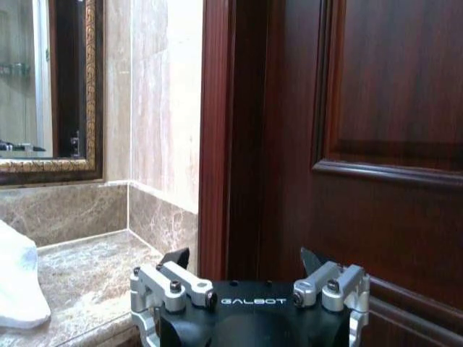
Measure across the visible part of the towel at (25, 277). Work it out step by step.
Real span ≈ 15.6 cm
Edges: (25, 236), (25, 328)
Span in the image = 328 - 236 = 92 px
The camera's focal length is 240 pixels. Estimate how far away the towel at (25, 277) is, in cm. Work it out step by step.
Distance from the camera = focal length * real span / span in the image = 240 * 15.6 / 92 = 40.7 cm
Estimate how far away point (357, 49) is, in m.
0.40
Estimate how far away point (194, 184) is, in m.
0.56
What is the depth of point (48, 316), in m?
0.40
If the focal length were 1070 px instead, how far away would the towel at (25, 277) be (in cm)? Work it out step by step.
Distance from the camera = focal length * real span / span in the image = 1070 * 15.6 / 92 = 181.4 cm
